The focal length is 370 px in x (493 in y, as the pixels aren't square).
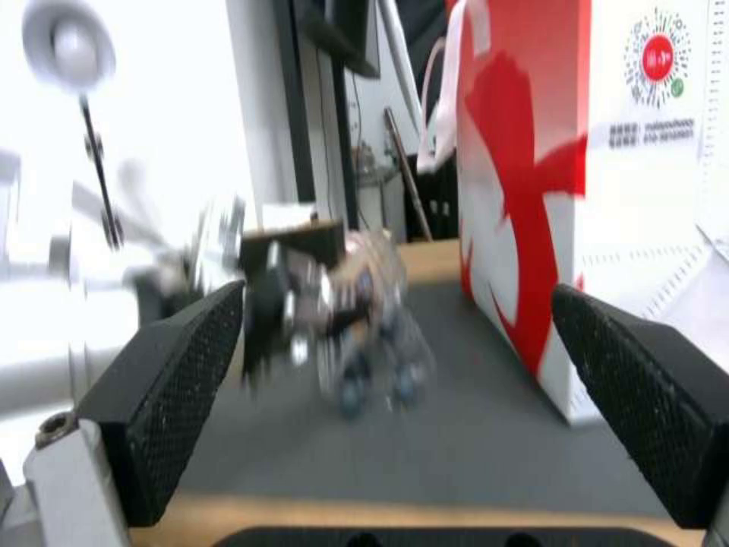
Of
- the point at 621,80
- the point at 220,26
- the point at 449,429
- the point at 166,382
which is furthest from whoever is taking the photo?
the point at 220,26

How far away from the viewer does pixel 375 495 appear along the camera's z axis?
0.829 ft

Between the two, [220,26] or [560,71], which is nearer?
[560,71]

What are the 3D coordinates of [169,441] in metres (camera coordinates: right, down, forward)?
(-0.041, 0.026, 0.077)

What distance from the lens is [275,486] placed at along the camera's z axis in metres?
0.27

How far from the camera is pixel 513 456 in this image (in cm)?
26.1

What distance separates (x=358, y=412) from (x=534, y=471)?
0.15 m

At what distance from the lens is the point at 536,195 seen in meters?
0.28

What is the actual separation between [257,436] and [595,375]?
29.2 cm

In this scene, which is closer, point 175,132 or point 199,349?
point 199,349

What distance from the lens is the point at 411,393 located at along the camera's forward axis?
34.8 centimetres

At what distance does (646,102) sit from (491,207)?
0.14m

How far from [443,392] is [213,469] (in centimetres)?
20.3

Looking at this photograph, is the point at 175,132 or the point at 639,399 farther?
the point at 175,132

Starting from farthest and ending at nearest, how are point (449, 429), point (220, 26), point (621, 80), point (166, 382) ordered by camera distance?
1. point (220, 26)
2. point (449, 429)
3. point (621, 80)
4. point (166, 382)

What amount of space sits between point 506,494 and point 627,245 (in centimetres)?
15.2

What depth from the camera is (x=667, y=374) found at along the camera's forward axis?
7.8 centimetres

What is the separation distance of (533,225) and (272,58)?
36.41 inches

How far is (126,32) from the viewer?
863mm

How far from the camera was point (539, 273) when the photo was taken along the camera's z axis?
294 millimetres

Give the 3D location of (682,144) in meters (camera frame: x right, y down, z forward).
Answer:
(0.210, -0.066, 0.241)

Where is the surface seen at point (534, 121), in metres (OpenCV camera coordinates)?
(0.127, -0.087, 0.275)

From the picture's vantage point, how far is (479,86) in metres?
0.33
